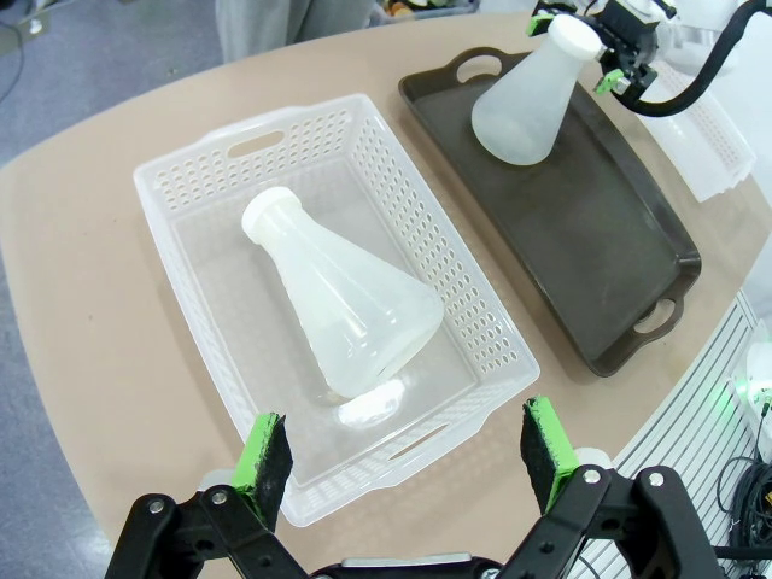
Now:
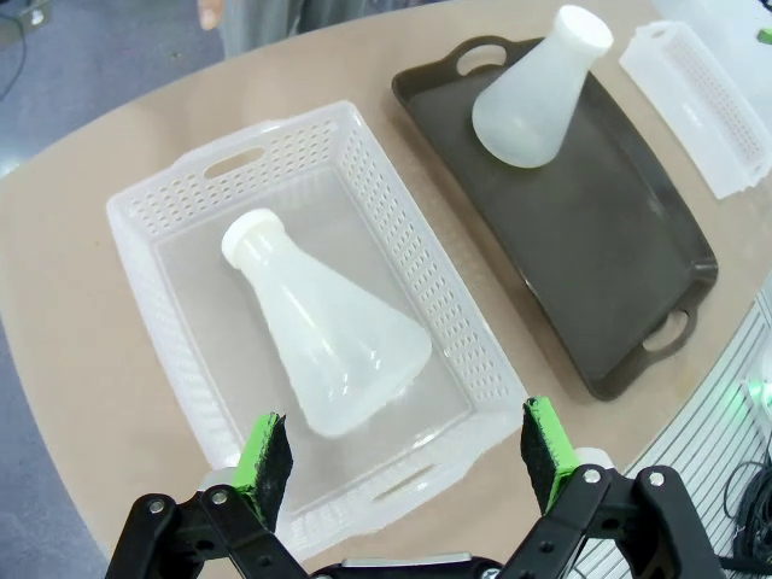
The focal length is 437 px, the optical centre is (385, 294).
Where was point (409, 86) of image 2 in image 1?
[414, 89]
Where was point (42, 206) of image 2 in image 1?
[59, 185]
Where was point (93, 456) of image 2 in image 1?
[100, 428]
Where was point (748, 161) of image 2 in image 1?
[727, 167]
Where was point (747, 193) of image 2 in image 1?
[726, 195]
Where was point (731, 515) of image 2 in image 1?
[725, 509]
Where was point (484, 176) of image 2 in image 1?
[482, 172]
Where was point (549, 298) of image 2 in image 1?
[546, 283]
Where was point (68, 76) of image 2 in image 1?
[65, 86]
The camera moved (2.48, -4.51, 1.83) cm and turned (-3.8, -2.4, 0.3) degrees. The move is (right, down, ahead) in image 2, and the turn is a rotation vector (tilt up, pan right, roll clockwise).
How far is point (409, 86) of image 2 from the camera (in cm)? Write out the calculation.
Match in image 1: (414, 89)
Lens distortion: too large to triangulate
Estimated depth ≈ 42.9 cm
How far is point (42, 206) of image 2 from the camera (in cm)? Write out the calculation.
Match in image 1: (59, 185)
Lens distortion: too large to triangulate
Estimated depth ≈ 33.5 cm
